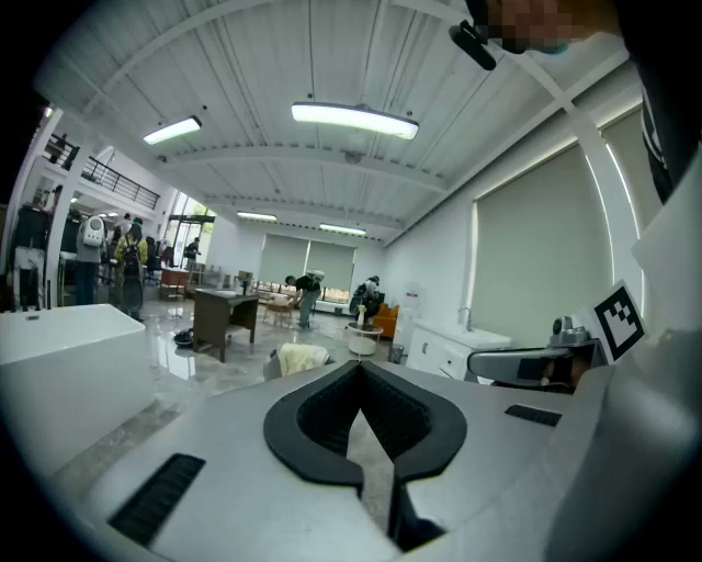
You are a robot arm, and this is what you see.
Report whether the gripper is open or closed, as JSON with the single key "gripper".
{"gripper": "open"}
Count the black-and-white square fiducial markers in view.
One marker
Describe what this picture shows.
A fisheye view past a gripper with black padded jaws shows a bright, white-walled room with several people, a dark desk, other furniture, a white cabinet with a faucet, and long ceiling lights.
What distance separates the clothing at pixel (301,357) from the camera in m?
0.56
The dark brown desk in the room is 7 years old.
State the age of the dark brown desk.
7 years
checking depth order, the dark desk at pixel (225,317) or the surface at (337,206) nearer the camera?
dark desk at pixel (225,317)
